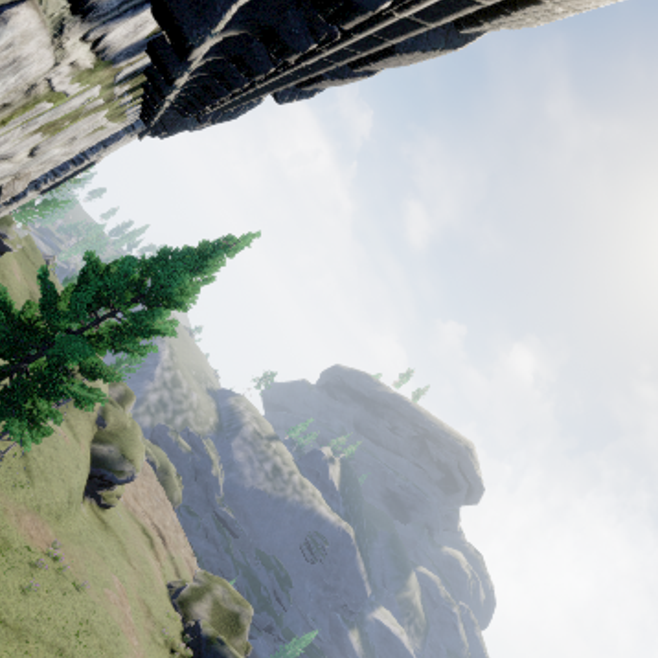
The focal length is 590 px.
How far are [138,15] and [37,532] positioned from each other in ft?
123

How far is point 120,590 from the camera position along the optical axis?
4029 cm

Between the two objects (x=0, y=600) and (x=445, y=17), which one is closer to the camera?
(x=445, y=17)

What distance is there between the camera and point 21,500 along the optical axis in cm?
3346

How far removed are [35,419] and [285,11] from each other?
18.9 meters

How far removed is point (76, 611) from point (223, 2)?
35.5m

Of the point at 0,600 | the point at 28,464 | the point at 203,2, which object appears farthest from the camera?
the point at 28,464

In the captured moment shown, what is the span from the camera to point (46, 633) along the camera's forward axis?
2668cm

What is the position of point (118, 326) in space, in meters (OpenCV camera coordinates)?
(-6.46, 0.08, 19.76)

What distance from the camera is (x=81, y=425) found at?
51480 mm

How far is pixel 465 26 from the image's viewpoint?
444 cm

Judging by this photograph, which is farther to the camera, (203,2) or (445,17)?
(445,17)

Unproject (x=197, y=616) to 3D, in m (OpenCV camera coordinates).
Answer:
(-10.78, 24.60, 49.42)

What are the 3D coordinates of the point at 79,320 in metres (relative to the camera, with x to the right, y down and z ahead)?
(-6.89, -0.08, 17.93)

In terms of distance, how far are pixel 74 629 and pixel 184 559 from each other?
147 ft

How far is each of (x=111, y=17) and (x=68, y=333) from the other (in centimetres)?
1794

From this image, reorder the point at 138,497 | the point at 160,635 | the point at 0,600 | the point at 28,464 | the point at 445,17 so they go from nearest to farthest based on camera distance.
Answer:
1. the point at 445,17
2. the point at 0,600
3. the point at 28,464
4. the point at 160,635
5. the point at 138,497

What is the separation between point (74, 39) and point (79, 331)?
17700mm

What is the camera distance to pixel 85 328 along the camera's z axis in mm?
18510

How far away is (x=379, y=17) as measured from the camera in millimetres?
2650

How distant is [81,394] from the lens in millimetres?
18232

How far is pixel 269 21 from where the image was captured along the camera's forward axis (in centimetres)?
299

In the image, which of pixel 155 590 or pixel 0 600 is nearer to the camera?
pixel 0 600
